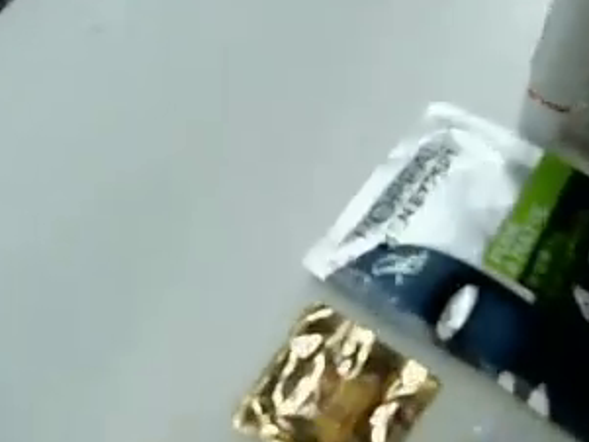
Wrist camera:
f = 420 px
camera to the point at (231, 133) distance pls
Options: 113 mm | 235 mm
235 mm
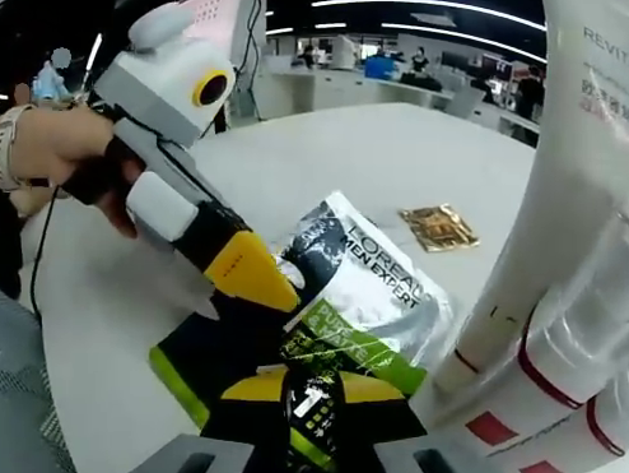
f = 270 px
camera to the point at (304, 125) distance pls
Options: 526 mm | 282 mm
526 mm
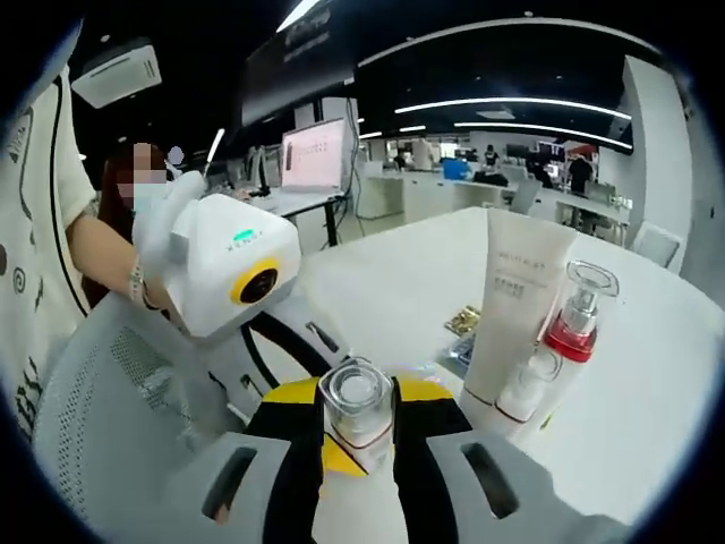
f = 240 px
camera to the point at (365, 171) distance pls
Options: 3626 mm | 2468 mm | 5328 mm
3626 mm
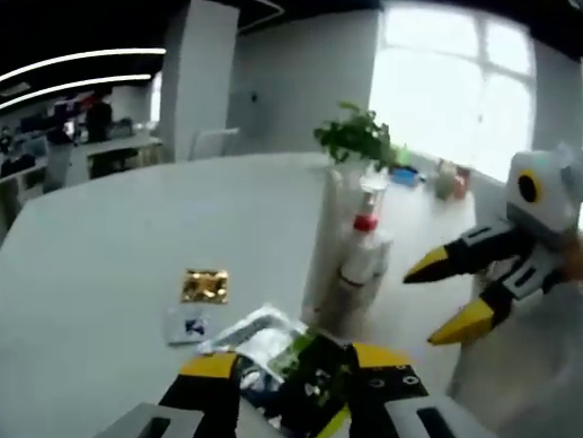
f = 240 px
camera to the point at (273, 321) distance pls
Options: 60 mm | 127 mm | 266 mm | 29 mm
266 mm
